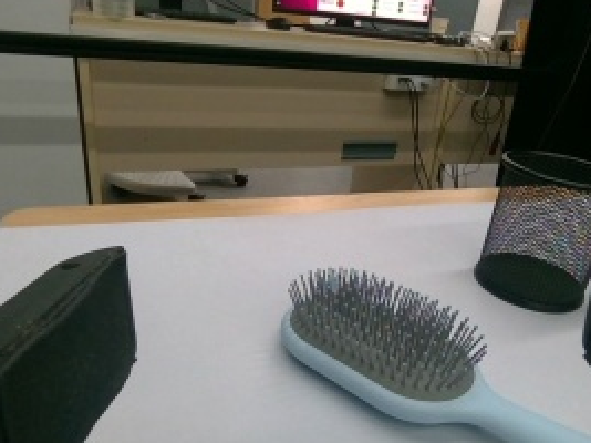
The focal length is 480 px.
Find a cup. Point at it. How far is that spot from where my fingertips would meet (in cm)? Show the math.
Where the fingertips would meet: pixel (349, 266), depth ≈ 11.4 cm
Cup: pixel (561, 198), depth ≈ 31.7 cm
Ahead = object depth - fingertip depth = 31.7 - 11.4 = 20.3 cm
Right of the fingertips ≈ 15.8 cm
Down from the fingertips ≈ -3.2 cm
Distance = √(ahead² + right² + down²) = √(20.3² + 15.8² + (-3.2)²) = 25.9 cm
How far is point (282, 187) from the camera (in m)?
2.293
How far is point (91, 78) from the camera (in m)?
1.266
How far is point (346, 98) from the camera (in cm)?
154.9
